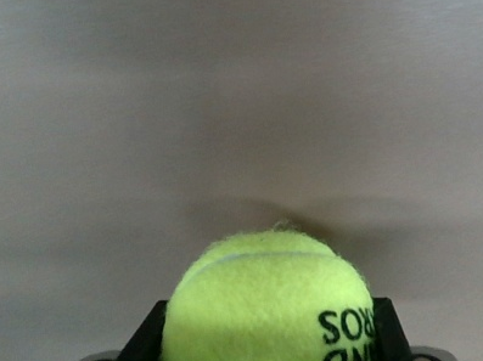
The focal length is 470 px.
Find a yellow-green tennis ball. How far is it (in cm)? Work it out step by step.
Position in the image: (270, 351)
Opposite edges: (163, 333), (374, 333)
Span in pixels = 374 - 163 = 211 px
Real span ~ 5.7 cm
Distance from the camera = focal length * real span / span in pixels = 470 * 5.7 / 211 = 12.7 cm
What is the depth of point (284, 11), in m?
0.14
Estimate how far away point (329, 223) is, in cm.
16.7
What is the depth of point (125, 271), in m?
0.17
